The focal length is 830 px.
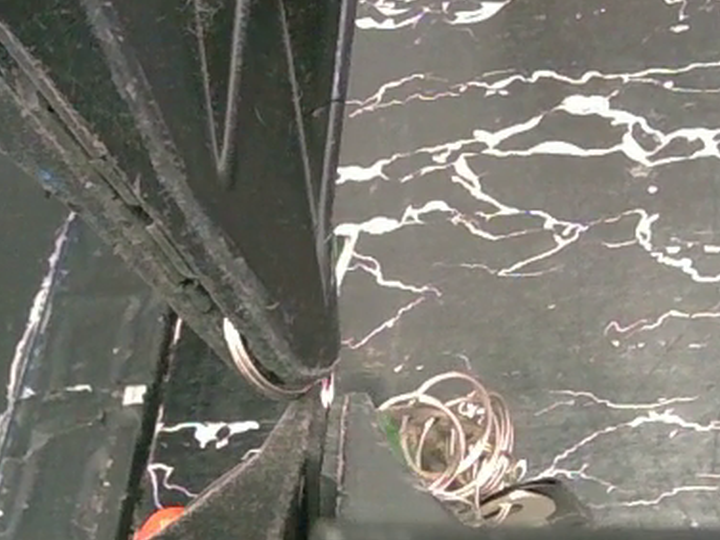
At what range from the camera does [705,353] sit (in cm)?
30.3

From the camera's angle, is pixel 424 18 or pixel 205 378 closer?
pixel 205 378

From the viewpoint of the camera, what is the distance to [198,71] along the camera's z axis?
0.409ft

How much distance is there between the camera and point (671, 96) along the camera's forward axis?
37.5 centimetres

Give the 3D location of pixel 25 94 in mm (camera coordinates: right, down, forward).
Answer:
(-45, -24, 115)

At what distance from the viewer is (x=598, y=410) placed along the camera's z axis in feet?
0.99

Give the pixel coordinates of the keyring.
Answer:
[261, 366]

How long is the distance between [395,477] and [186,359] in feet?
0.89

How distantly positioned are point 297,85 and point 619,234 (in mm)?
230

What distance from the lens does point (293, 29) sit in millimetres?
145

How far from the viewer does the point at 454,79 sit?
0.41m

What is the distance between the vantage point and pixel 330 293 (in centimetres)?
13.8

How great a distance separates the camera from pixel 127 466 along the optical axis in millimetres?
337

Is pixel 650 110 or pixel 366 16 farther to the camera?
pixel 366 16

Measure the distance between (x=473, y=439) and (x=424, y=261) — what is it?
0.09 meters

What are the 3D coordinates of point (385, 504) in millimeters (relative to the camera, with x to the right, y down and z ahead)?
(3, 26, 90)

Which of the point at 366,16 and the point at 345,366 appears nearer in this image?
the point at 345,366
